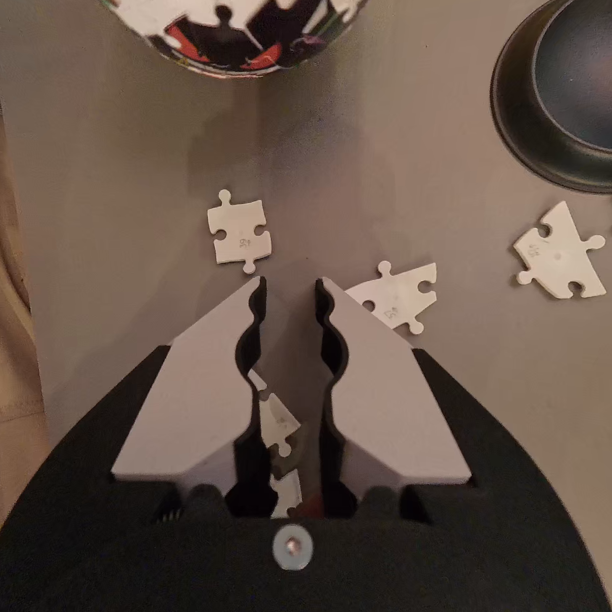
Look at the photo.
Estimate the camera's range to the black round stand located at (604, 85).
About 0.139 m.
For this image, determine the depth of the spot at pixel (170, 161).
About 0.169 m.
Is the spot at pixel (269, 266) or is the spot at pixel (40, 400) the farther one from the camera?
The spot at pixel (40, 400) is more distant.
